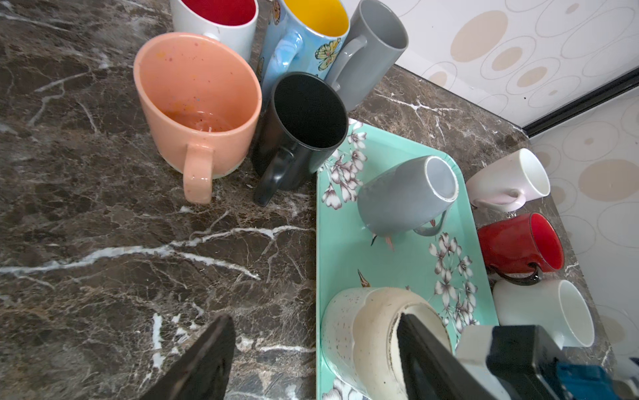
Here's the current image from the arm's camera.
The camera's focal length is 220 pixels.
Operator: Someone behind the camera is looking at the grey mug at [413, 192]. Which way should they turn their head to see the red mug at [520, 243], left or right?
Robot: Right
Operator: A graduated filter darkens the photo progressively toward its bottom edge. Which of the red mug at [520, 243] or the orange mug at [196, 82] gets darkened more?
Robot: The red mug
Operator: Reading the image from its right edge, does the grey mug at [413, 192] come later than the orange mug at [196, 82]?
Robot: No
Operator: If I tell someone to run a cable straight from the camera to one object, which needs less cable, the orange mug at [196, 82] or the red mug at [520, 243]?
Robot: The orange mug
